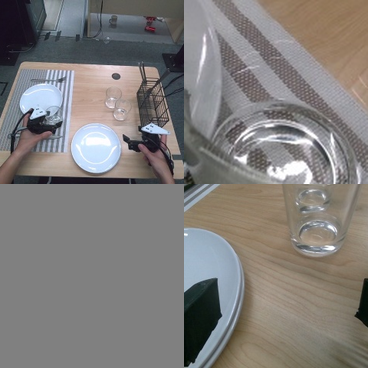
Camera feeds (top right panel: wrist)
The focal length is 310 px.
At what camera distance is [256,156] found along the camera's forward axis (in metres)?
0.118

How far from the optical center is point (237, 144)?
0.118m

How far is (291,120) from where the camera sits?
0.394 feet

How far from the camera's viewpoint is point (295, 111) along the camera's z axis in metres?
0.120

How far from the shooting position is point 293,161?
116 millimetres
